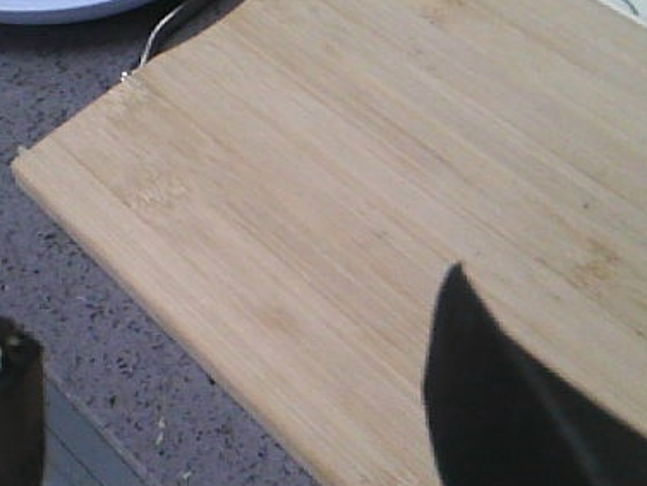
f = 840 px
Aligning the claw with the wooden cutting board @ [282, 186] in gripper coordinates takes 2.3 cm right and 5.9 cm down.
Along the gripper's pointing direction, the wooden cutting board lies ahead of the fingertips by 20.1 cm.
